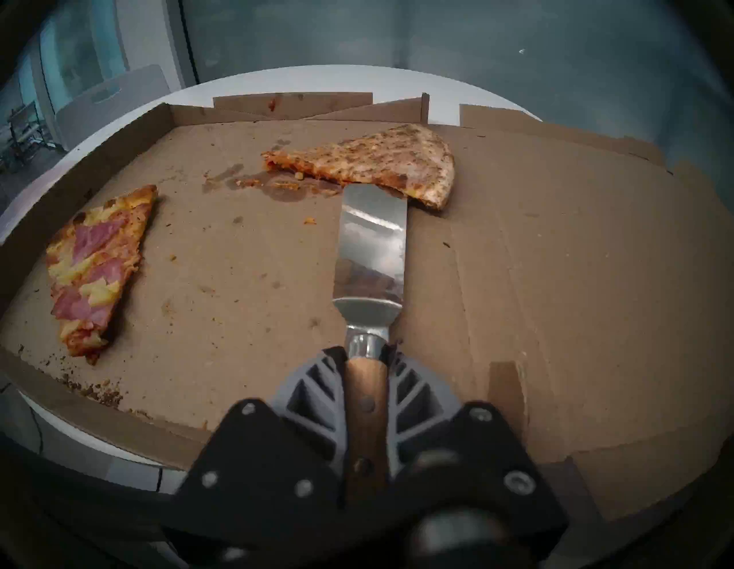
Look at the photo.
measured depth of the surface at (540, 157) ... 12.6 inches
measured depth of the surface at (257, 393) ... 5.6 inches
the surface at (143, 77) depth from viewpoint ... 32.3 inches
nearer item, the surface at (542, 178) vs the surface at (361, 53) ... the surface at (542, 178)
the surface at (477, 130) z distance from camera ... 14.4 inches
